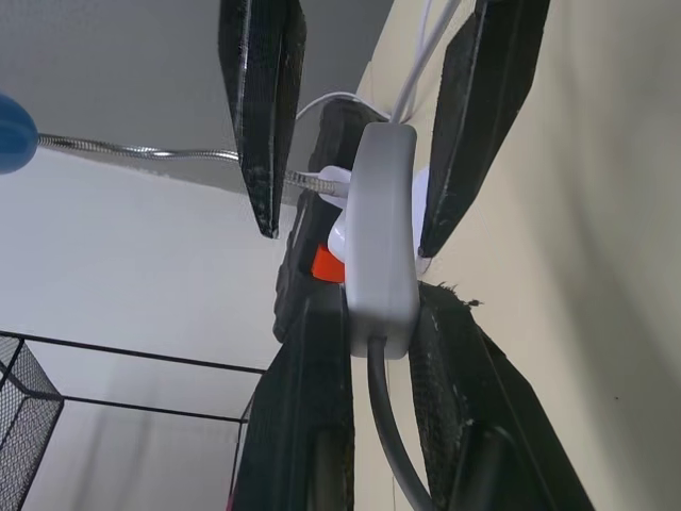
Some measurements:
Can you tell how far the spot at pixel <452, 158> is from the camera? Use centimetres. 8.2 cm
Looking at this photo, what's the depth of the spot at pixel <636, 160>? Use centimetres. 13.7 cm
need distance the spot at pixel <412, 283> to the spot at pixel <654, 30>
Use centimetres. 13.7 cm
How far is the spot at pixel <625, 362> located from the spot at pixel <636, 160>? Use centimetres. 6.6 cm
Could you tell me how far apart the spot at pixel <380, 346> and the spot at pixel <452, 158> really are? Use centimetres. 4.0 cm
